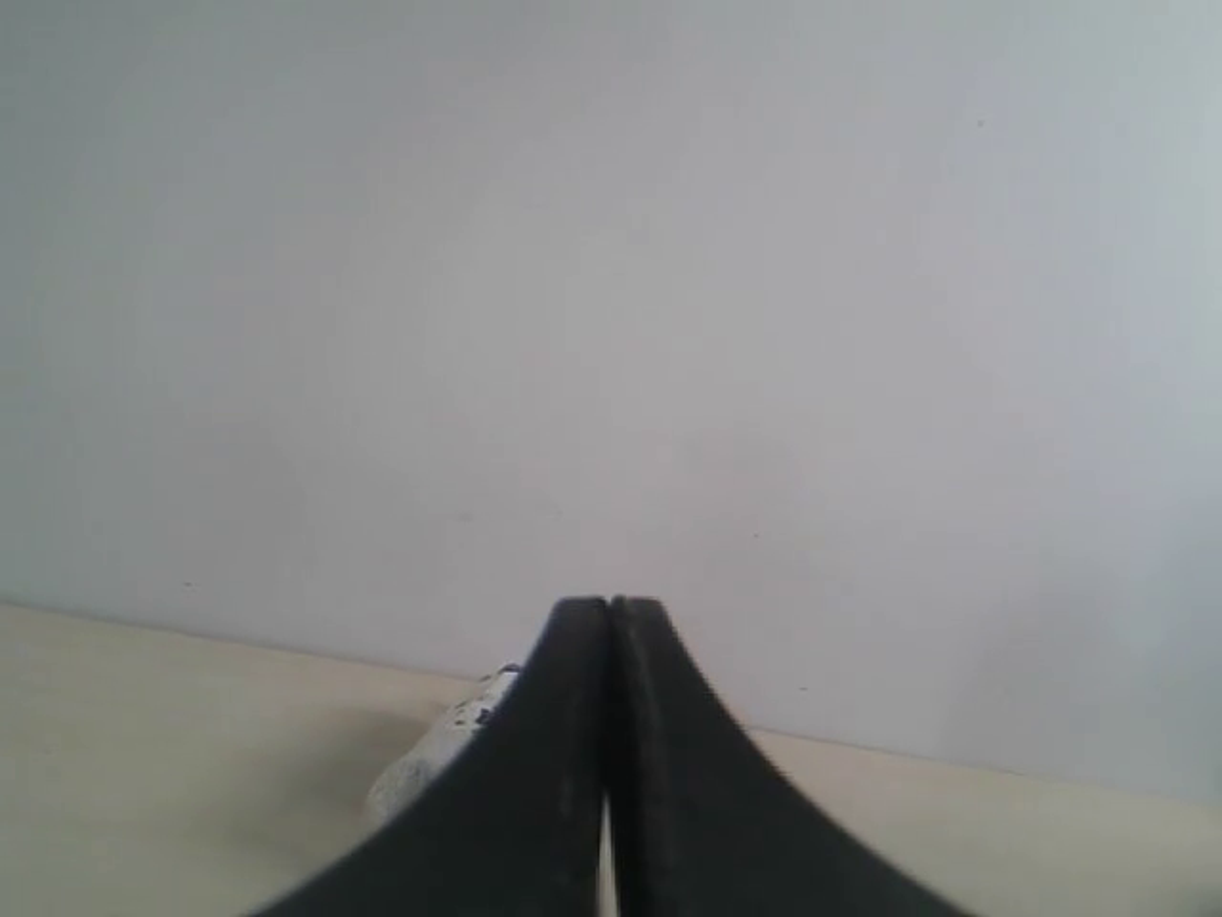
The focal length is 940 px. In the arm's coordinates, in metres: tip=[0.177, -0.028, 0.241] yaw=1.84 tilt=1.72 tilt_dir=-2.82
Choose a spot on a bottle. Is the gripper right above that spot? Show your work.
Bottle: at (424, 755)
Going straight down, the gripper lands: below the image
Error right in the image: about -0.027 m
Error up in the image: about 0.353 m
Image right, in the arm's axes = (cos(yaw), sin(yaw)) = (cos(1.84), sin(1.84)) = (-0.266, 0.964)
Image up, in the arm's axes = (-sin(yaw), cos(yaw)) = (-0.964, -0.266)
Move = error right * image right + error up * image up = -0.027 * (-0.266, 0.964) + 0.353 * (-0.964, -0.266) = (-0.333, -0.120) m
Goal = tip + move = (0.177, -0.028) + (-0.333, -0.120) = (-0.156, -0.148) m
Distance to move = sqrt((-0.333)^2 + (-0.120)^2) = 0.354 m
Lined up (within 0.02 m)? 0.354 >= 0.02, so no
